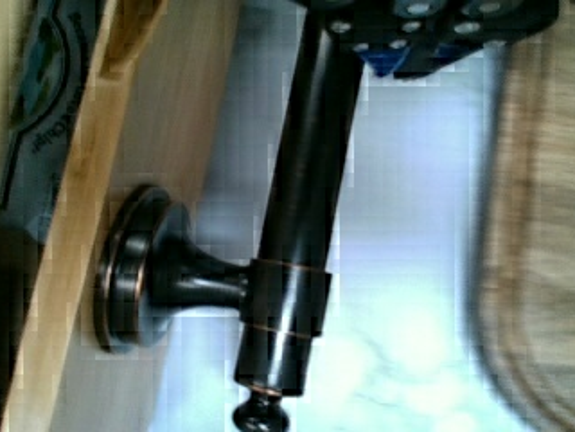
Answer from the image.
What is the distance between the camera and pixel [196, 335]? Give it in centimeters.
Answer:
It's 24.4 cm away.
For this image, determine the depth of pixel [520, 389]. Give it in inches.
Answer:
Looks like 8.7 in.
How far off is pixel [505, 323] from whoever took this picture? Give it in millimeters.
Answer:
The camera is 227 mm from pixel [505, 323].
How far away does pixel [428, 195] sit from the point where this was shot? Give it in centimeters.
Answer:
About 24.8 cm.
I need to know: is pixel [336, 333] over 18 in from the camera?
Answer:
No.
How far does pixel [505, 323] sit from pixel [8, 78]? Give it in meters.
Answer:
Roughly 0.197 m.
